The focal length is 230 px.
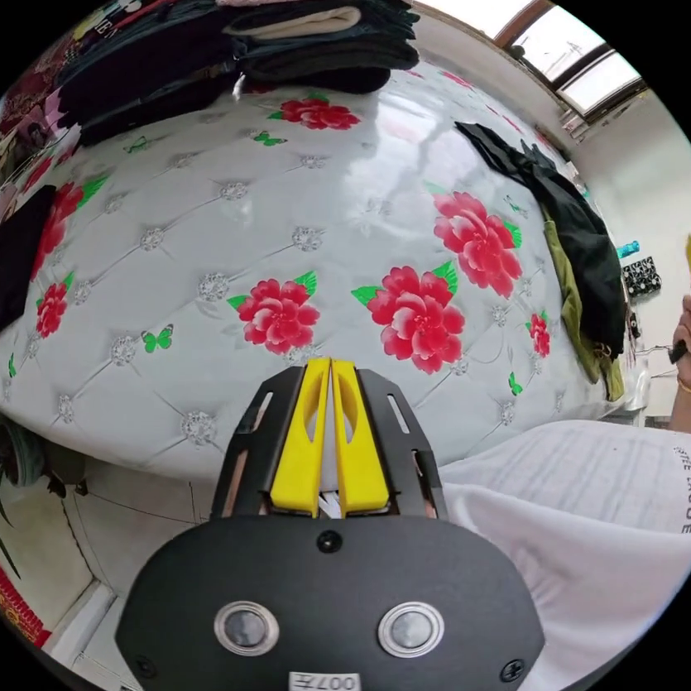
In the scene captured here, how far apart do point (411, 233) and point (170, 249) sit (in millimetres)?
304

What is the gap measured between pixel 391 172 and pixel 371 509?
1.360ft

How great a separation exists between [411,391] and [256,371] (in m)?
0.166

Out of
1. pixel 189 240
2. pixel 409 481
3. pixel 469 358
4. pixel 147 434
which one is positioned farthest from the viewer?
pixel 469 358

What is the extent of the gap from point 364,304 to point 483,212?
32.7 centimetres

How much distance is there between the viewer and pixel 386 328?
0.846 feet

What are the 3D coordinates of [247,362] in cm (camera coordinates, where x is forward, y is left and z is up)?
(21.2, 9.5, -1.5)

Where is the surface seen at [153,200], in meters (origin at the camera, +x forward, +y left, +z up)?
(0.210, 0.250, 0.199)

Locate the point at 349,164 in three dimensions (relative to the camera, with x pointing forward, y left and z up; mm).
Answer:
(293, -9, 273)

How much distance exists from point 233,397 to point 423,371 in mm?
204

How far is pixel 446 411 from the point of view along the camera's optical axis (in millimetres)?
257

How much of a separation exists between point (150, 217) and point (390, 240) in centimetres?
31.4

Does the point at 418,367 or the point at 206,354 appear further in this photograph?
the point at 418,367

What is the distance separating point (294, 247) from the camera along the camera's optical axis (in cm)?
24.8

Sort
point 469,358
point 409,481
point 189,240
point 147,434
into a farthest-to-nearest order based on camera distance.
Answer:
point 469,358, point 189,240, point 147,434, point 409,481

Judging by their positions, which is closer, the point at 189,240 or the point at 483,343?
the point at 189,240

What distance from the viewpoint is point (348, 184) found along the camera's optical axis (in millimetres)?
284

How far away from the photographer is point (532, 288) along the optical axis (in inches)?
13.86

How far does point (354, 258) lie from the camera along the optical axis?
26.4 cm

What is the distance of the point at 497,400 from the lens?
0.929 feet

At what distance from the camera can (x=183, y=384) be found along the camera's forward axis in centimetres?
19.1

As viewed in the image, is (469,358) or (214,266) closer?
(214,266)

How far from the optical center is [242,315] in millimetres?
220
